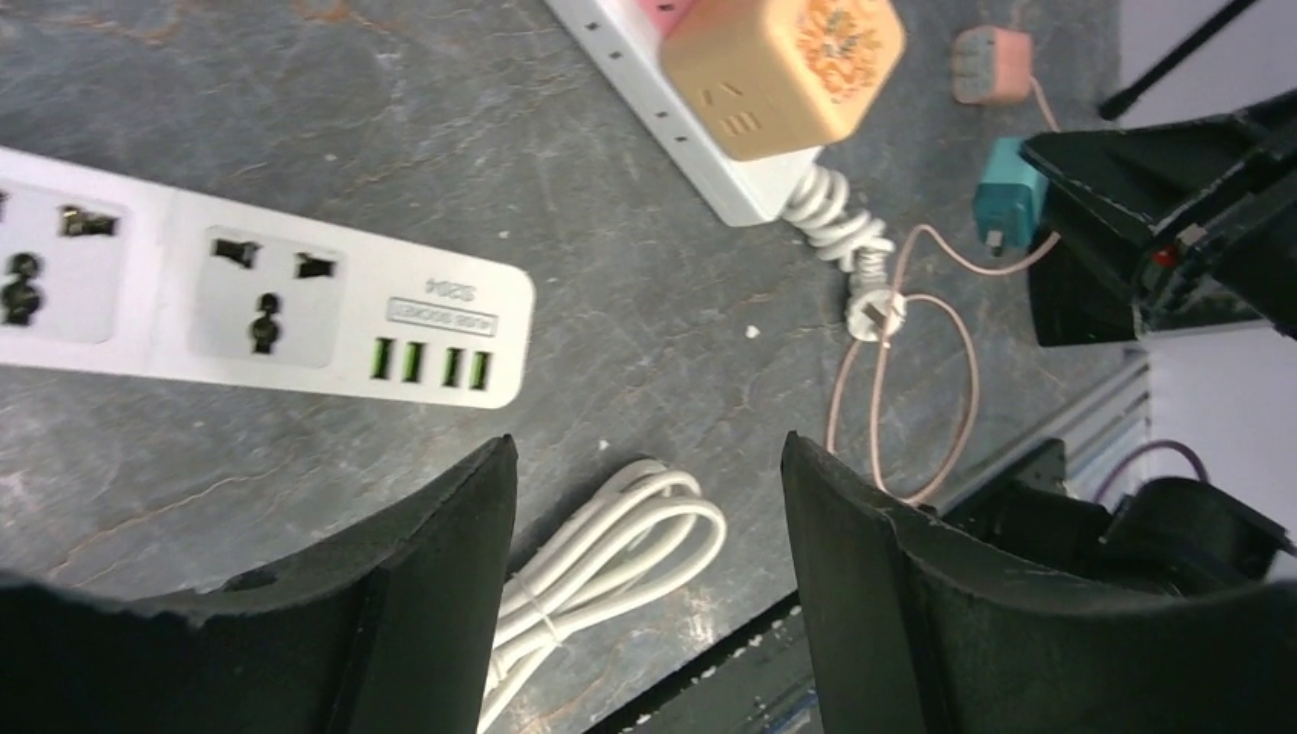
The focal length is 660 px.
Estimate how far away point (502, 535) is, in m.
0.13
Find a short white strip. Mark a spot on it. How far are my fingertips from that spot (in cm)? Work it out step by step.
Where the fingertips would meet: pixel (650, 451), depth ≈ 14.9 cm
Short white strip: pixel (230, 298), depth ≈ 17.4 cm
Forward = object depth - fingertip depth = 17.4 - 14.9 = 2.5 cm
Right of the fingertips ≈ -11.2 cm
Down from the fingertips ≈ -3.7 cm
Distance = √(forward² + right² + down²) = √(2.5² + (-11.2)² + (-3.7)²) = 12.1 cm
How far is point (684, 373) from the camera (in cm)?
30.7
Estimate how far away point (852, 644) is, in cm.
9.8
